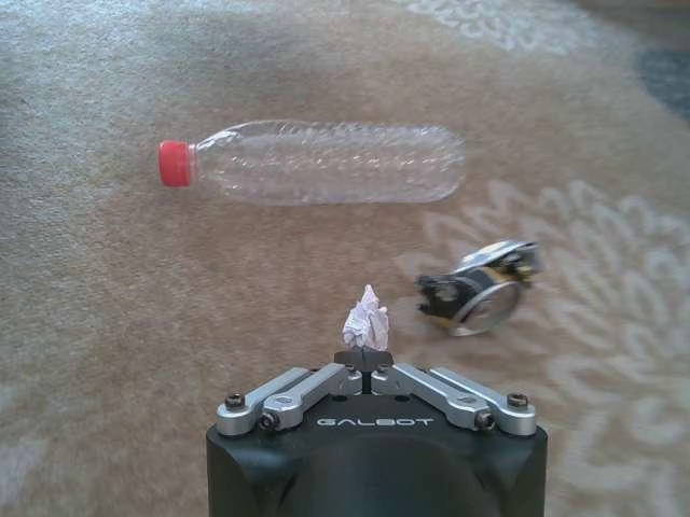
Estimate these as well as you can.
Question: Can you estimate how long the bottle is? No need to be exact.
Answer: 9 inches.

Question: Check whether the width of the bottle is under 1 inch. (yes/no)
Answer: No.

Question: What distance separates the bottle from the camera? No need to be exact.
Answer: I'd estimate 12 inches.

